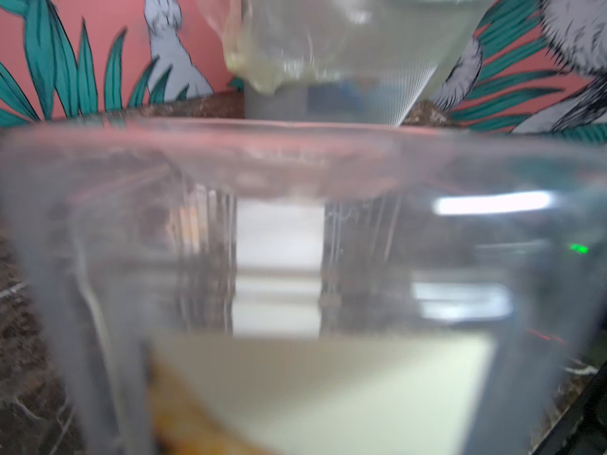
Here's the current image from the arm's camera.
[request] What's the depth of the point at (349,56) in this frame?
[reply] About 213 mm.
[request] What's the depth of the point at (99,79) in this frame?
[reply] About 433 mm.
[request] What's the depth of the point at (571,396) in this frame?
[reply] About 360 mm.
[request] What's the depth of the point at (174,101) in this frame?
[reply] About 503 mm.
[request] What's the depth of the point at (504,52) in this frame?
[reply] About 626 mm.
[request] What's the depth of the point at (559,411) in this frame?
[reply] About 348 mm.
